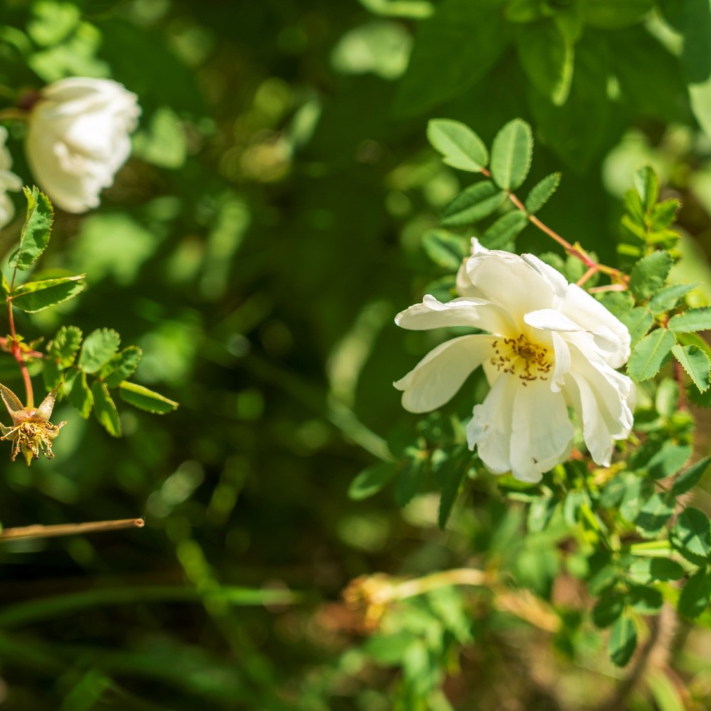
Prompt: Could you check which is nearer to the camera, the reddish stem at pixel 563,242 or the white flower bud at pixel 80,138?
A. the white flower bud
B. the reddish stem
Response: B.

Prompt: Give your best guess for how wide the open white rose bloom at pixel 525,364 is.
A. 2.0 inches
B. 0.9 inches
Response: A.

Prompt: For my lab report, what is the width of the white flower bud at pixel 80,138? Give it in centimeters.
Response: 2.7 centimeters

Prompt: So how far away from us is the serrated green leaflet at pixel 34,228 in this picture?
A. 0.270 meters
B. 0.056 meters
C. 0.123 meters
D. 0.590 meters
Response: A.

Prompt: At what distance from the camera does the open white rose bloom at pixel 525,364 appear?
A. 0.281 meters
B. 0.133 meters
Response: A.

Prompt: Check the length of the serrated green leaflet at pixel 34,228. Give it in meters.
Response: 0.017 meters

